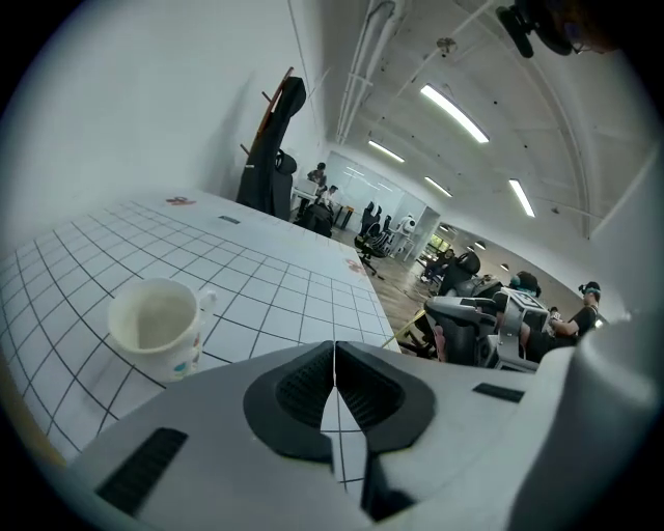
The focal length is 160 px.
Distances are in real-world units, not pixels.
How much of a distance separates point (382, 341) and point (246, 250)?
0.43m

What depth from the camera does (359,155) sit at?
435.3cm

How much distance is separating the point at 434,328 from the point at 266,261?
0.41 meters

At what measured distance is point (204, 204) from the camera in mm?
551

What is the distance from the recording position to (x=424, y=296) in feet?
10.33

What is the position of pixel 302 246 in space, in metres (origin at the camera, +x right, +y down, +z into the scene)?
(-0.128, -0.069, 0.616)

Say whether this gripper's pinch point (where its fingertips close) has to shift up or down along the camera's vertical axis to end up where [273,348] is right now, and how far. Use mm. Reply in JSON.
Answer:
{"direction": "down", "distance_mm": 80}

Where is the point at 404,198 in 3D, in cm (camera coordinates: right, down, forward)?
(228.2, -212.8, 465.5)

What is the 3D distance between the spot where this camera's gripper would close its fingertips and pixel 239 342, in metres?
0.19

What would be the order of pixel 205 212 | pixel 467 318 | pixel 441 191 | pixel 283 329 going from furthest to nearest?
pixel 441 191 > pixel 205 212 > pixel 283 329 > pixel 467 318

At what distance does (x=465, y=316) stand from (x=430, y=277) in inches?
178.99

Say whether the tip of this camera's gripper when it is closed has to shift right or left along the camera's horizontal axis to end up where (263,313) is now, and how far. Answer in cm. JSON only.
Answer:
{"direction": "left", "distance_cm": 13.9}

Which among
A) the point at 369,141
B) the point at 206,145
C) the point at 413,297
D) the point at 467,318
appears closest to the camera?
the point at 467,318

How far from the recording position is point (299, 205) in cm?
454.2

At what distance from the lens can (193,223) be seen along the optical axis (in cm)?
39.6

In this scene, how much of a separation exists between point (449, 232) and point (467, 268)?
15.432 feet

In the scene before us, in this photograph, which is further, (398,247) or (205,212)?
(398,247)

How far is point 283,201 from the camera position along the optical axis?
1.27 metres

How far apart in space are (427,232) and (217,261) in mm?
5747

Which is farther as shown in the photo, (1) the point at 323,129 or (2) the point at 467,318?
(1) the point at 323,129

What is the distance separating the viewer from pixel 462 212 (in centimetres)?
426.1

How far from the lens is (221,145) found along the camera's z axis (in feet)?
2.39

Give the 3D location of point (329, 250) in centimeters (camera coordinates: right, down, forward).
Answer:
(-2.2, -5.9, 70.3)

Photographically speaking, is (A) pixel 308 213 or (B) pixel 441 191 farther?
(B) pixel 441 191

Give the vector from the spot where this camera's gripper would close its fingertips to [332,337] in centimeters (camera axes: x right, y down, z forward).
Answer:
(-1.2, 9.2, 17.8)

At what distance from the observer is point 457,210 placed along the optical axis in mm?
4413

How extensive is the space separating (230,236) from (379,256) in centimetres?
241.8
